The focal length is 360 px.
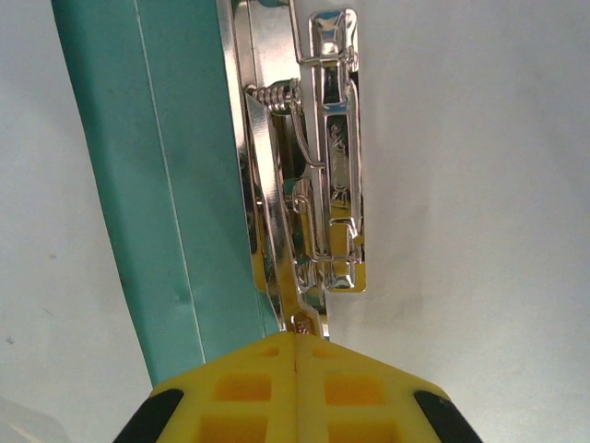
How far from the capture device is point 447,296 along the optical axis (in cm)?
9.8

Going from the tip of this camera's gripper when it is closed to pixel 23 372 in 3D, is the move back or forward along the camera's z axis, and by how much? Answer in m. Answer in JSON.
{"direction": "forward", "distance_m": 0.025}

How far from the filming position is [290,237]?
8.6cm

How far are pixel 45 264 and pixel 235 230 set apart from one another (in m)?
0.060

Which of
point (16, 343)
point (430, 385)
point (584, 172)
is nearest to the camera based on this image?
point (430, 385)

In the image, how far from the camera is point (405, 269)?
9.7 centimetres

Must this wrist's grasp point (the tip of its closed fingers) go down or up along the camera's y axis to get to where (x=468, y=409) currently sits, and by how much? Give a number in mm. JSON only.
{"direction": "down", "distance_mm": 22}

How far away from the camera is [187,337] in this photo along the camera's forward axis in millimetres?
109

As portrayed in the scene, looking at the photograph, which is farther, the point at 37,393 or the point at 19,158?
the point at 37,393

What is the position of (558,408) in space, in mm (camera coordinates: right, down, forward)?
(77, 54, 104)

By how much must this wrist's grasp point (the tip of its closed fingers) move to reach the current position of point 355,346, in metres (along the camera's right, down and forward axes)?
(0.017, 0.002, 0.011)

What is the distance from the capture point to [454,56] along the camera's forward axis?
83 mm

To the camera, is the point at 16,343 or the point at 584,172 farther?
the point at 16,343

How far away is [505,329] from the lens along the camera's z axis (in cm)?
9.9

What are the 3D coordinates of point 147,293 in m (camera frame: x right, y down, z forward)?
(-0.043, 0.021, 0.107)

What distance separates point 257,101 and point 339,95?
0.018 metres

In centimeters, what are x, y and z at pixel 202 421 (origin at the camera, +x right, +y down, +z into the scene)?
(-1.4, 3.2, 5.7)

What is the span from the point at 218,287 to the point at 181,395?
44mm

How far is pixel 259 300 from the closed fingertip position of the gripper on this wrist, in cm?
1.8

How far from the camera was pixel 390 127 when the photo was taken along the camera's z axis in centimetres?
8.8

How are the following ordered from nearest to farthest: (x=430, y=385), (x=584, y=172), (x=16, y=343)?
(x=430, y=385) < (x=584, y=172) < (x=16, y=343)

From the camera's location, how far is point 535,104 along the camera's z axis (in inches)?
3.31

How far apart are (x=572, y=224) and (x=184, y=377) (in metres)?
0.098

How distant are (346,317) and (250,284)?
0.029 m

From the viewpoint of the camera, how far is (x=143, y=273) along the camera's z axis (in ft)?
0.344

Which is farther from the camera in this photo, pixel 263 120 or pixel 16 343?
pixel 16 343

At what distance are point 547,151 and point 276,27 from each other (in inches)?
2.76
